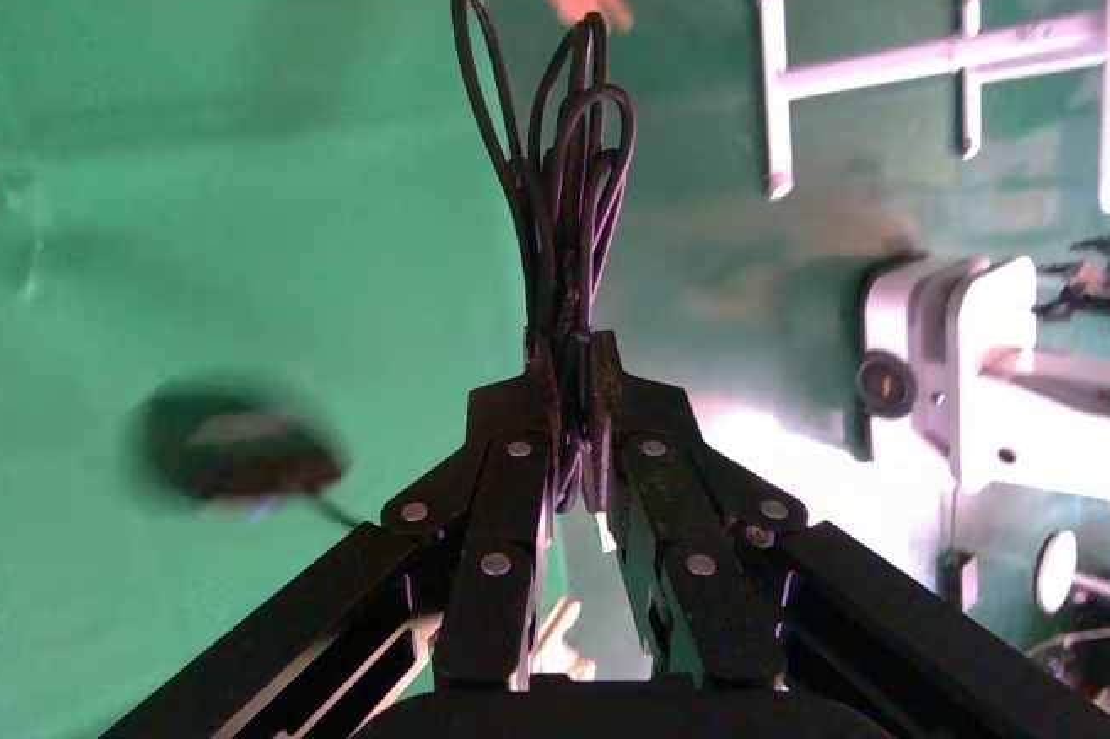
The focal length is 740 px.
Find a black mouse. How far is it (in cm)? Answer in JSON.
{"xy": [238, 444], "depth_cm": 38.9}
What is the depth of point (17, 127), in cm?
32.2
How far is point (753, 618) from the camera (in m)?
0.079
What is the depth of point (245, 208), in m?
0.378
